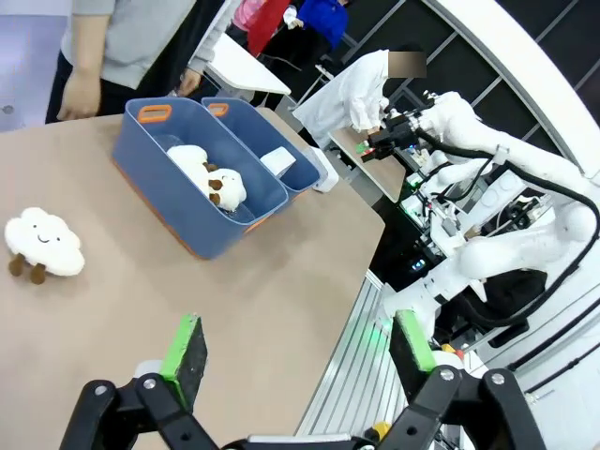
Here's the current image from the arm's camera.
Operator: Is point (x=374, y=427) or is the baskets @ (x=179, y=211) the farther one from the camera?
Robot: point (x=374, y=427)
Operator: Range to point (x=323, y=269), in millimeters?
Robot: 696
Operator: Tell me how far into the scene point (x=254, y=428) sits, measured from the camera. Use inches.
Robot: 14.0
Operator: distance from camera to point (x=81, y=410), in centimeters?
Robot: 7.5
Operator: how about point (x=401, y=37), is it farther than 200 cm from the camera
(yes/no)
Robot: yes
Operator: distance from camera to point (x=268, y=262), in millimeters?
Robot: 592
